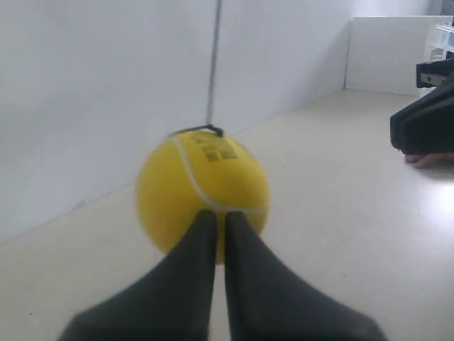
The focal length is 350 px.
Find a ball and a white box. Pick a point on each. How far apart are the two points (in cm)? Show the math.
Ball: pixel (203, 185), depth ≈ 13.1 cm
White box: pixel (394, 52), depth ≈ 108.4 cm
Offset in the image plane ≈ 61.8 cm
Depth offset = 108.4 − 13.1 = 95.3 cm
Total distance = √(offset in the image plane² + depth offset²) = √(61.8² + 95.3²) = 113.6 cm
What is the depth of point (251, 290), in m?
0.068
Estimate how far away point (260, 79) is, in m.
0.779
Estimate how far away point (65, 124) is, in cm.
45.6
